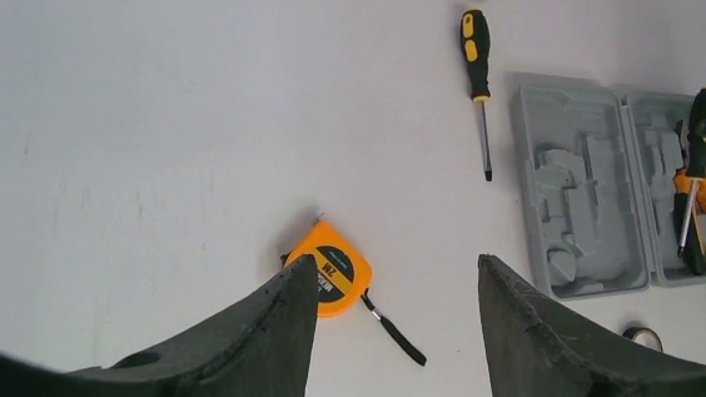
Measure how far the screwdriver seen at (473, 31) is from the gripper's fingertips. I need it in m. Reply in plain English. 0.345 metres from the fingertips.
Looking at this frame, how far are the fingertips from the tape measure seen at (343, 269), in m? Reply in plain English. Estimated at 0.210 metres.
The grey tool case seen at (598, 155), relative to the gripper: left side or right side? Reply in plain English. Going by the photo, right.
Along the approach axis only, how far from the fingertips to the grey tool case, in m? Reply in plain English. Around 0.262 metres to go.
